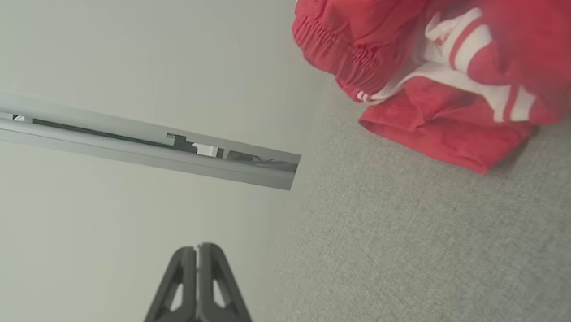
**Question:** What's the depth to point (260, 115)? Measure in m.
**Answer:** About 0.708 m.

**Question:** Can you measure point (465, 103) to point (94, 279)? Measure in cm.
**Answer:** About 71.2 cm, straight-line.

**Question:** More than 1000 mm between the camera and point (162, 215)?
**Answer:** No.

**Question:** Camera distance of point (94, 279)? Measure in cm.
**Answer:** Point (94, 279) sits about 70.2 cm away.

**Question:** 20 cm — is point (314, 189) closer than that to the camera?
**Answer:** No.

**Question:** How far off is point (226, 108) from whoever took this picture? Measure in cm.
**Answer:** Roughly 68.9 cm from the viewpoint.

